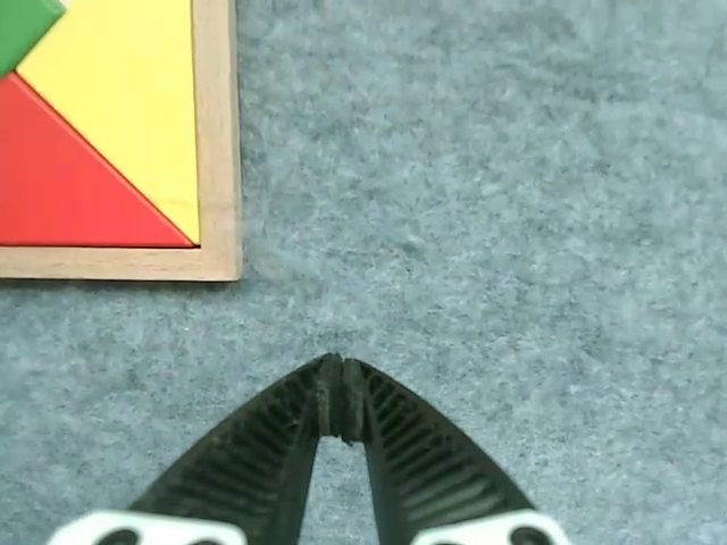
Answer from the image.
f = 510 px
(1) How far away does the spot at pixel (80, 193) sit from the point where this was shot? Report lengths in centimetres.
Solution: Approx. 15.0 centimetres.
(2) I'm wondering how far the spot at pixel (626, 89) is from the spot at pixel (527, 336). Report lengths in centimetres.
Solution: Approx. 8.2 centimetres.
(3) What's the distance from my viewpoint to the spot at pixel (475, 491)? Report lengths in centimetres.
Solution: Approx. 8.4 centimetres.
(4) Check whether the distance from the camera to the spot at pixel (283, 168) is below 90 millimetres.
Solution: No.
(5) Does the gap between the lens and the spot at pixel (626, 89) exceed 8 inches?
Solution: No.
